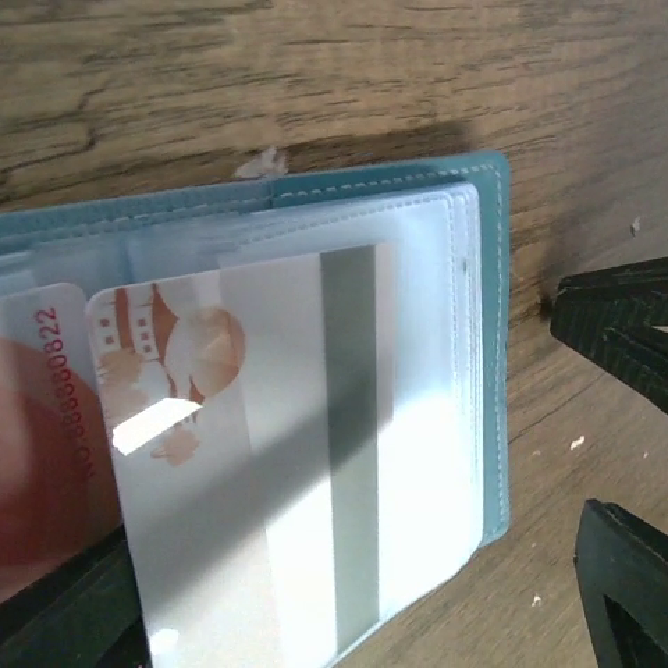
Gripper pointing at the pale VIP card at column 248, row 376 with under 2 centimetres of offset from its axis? no
